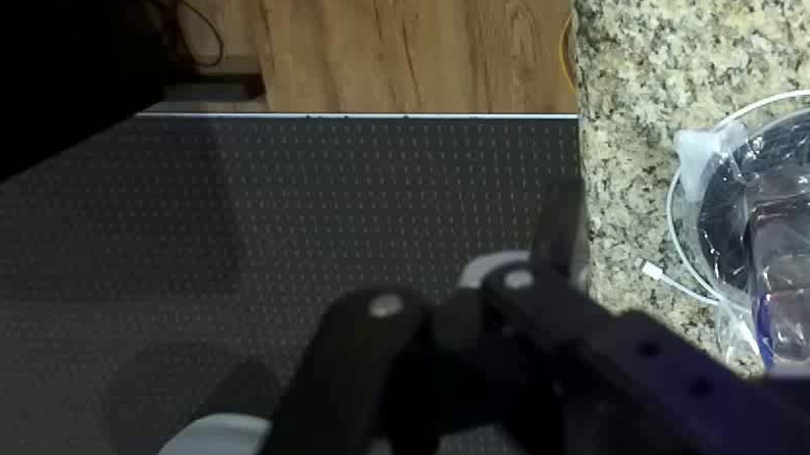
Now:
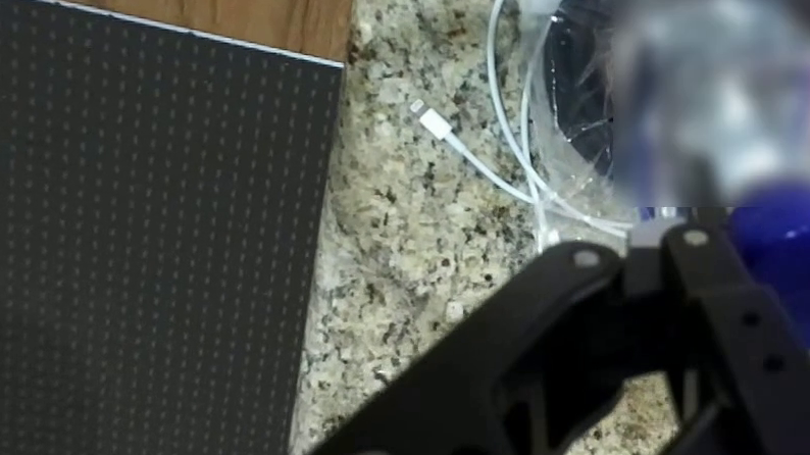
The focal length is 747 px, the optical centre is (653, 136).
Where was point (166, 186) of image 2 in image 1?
[416, 236]
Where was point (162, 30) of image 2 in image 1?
[385, 119]
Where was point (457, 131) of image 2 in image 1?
[665, 269]
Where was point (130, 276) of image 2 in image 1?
hidden
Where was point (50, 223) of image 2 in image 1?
[342, 280]
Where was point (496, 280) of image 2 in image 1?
[708, 351]
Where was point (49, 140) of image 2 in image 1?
[326, 218]
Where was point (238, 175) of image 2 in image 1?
[465, 218]
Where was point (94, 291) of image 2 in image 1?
hidden
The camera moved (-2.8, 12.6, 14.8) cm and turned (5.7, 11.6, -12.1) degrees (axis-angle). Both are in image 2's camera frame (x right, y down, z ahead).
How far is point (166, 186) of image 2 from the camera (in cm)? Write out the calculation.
Match in image 1: (416, 236)
Lens distortion: small
Corrected for the turn = (416, 236) rotated by (-5.7, -11.6, 12.1) degrees = (204, 251)
Parallax in y = 251 - 186 = 65 px
Pixels from centre = 251 - 136 = 115 px
Depth = (focal length * move down - pixels from centre * move ahead) / parallax = (747 * 12.6 - 115 * 14.8) / 65 = (9412.2 - 1702) / 65 = 7710.2 / 65 = 118.6 cm
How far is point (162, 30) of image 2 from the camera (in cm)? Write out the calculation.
Match in image 1: (385, 119)
Lens distortion: small
Corrected for the turn = (385, 119) rotated by (-5.7, -11.6, 12.1) degrees = (202, 117)
Parallax in y = 117 - 30 = 87 px
Pixels from centre = 117 - 136 = -19 px
Depth = (focal length * move down - pixels from centre * move ahead) / parallax = (747 * 12.6 - (-19) * 14.8) / 87 = (9412.2 - (-281.2)) / 87 = 9693.4 / 87 = 111.4 cm
